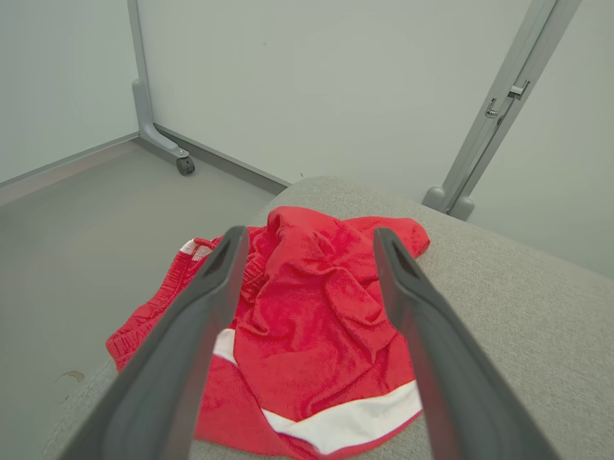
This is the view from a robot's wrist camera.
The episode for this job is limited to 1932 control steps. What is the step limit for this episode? 1932 control steps
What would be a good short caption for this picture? Gripper above a crumpled red garment
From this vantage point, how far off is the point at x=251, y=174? 38.6 inches
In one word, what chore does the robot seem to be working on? Folding
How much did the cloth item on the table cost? The photo can't tell me what it cost.
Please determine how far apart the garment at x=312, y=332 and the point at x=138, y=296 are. 22.6 inches
